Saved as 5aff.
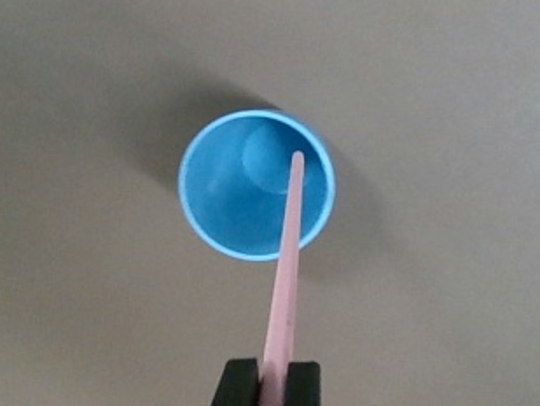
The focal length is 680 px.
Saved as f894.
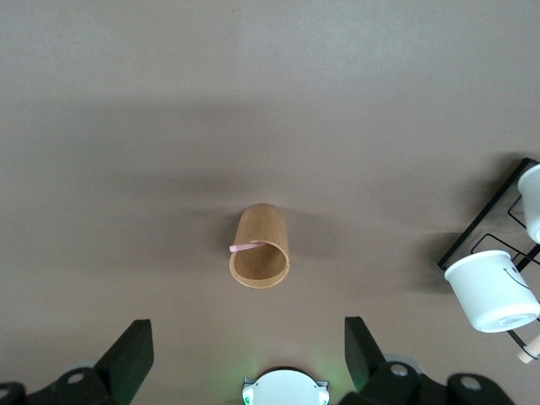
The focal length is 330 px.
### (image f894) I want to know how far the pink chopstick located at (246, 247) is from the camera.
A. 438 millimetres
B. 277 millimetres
A

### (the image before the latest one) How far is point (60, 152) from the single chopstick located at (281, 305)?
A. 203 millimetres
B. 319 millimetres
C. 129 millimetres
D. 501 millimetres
B

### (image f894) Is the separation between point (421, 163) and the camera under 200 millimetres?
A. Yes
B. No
B

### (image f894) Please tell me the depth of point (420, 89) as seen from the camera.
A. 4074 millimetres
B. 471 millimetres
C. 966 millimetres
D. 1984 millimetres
B

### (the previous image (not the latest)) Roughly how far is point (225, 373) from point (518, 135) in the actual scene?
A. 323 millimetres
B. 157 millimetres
A

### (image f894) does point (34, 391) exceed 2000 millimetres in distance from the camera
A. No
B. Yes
A

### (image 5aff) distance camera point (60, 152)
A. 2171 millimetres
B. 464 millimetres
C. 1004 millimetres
B

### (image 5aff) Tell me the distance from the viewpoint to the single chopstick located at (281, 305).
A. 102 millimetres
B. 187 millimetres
B

